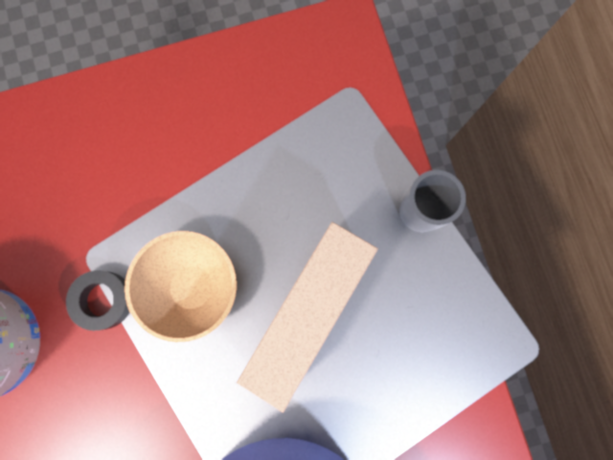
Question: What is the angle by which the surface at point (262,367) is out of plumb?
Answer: around 90°

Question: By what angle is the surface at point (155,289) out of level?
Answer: around 49°

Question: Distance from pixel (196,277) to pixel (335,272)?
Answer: around 158 mm

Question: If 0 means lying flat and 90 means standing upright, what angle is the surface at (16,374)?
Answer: around 86°

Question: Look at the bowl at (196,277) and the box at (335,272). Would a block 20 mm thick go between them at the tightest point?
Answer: yes

